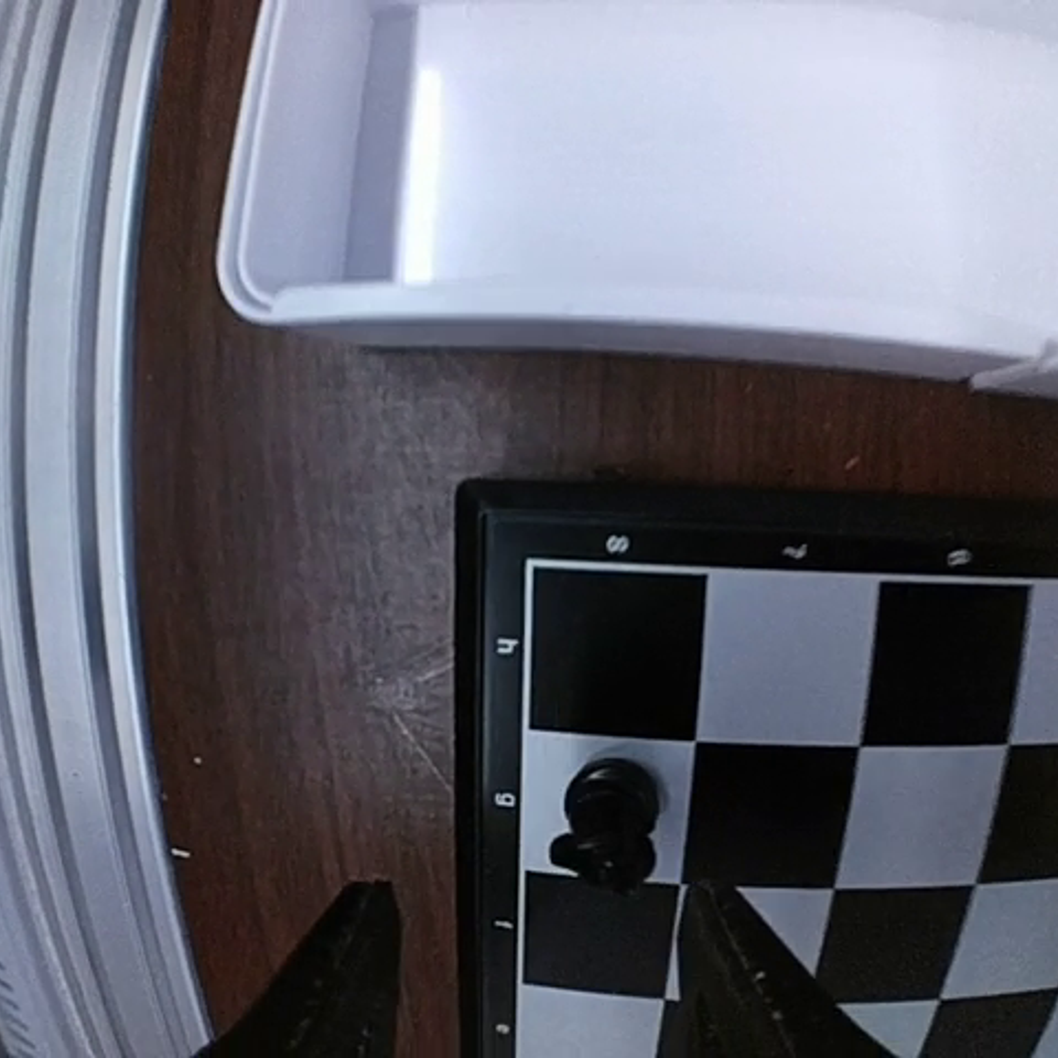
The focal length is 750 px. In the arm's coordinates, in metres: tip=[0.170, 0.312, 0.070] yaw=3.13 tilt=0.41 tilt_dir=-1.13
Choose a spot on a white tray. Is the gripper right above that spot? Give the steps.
White tray: pixel (973, 188)
Where the gripper would land: (564, 848)
Offset right in the image: about 0.084 m
Offset up in the image: about 0.119 m
Image right, in the arm's axes = (cos(yaw), sin(yaw)) = (cos(3.13), sin(3.13)) = (-1.000, 0.012)
Image up, in the arm's axes = (-sin(yaw), cos(yaw)) = (-0.012, -1.000)
Move = offset right * image right + offset up * image up = 0.084 * (-1.000, 0.012) + 0.119 * (-0.012, -1.000) = (-0.085, -0.118) m
Goal = tip + move = (0.170, 0.312) + (-0.085, -0.118) = (0.085, 0.194) m
Length of the move = sqrt((-0.085)^2 + (-0.118)^2) = 0.145 m
Lined up (within 0.02 m)? 0.145 >= 0.02, so no
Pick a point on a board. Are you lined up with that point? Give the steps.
Board: pixel (924, 721)
Where the gripper would land: (564, 848)
Offset right in the image: about 0.066 m
Offset up in the image: about 0.014 m
Image right, in the arm's axes = (cos(yaw), sin(yaw)) = (cos(3.13), sin(3.13)) = (-1.000, 0.012)
Image up, in the arm's axes = (-sin(yaw), cos(yaw)) = (-0.012, -1.000)
Move = offset right * image right + offset up * image up = 0.066 * (-1.000, 0.012) + 0.014 * (-0.012, -1.000) = (-0.066, -0.013) m
Goal = tip + move = (0.170, 0.312) + (-0.066, -0.013) = (0.104, 0.299) m
Length of the move = sqrt((-0.066)^2 + (-0.013)^2) = 0.067 m
Lined up (within 0.02 m)? 0.067 >= 0.02, so no
